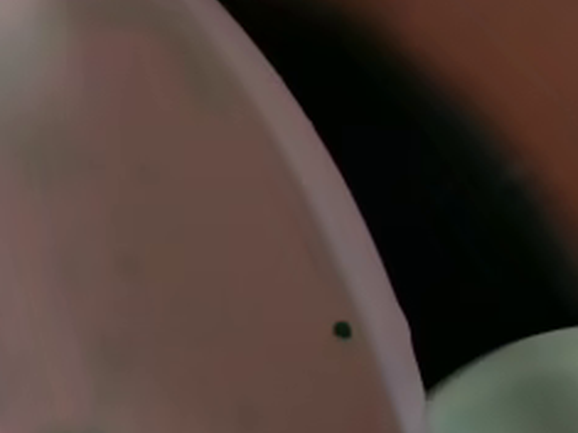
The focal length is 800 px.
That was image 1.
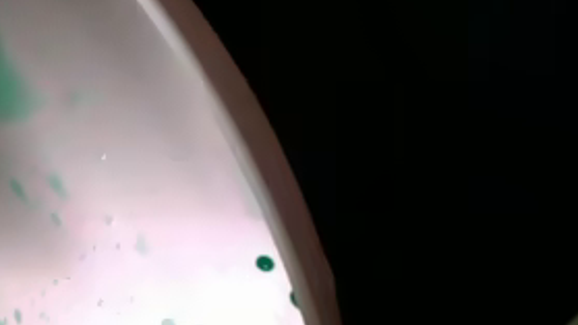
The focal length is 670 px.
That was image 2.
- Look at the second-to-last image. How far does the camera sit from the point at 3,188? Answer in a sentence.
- The point at 3,188 has a depth from the camera of 149 mm.
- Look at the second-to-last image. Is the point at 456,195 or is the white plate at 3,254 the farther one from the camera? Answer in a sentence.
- When the point at 456,195 and the white plate at 3,254 are compared by camera distance, the farther is the point at 456,195.
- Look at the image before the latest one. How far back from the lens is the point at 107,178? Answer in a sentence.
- The distance from the camera to the point at 107,178 comes out to 140 mm.
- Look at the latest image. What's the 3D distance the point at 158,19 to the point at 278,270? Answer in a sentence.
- The estimated distance from the point at 278,270 to the point at 158,19 is 39 mm.
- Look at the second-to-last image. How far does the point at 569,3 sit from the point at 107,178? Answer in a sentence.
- The actual distance between the point at 107,178 and the point at 569,3 is close to 257 mm.
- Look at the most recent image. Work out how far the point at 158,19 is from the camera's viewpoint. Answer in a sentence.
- The z-distance from the camera to the point at 158,19 is 94 mm.
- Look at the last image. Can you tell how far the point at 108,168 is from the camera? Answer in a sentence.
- From where the picture was taken, the point at 108,168 is about 105 mm away.
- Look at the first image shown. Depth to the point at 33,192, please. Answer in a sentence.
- The camera sees the point at 33,192 at a depth of 146 mm.
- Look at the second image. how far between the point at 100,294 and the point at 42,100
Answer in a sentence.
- The point at 100,294 and the point at 42,100 are 33 mm apart.
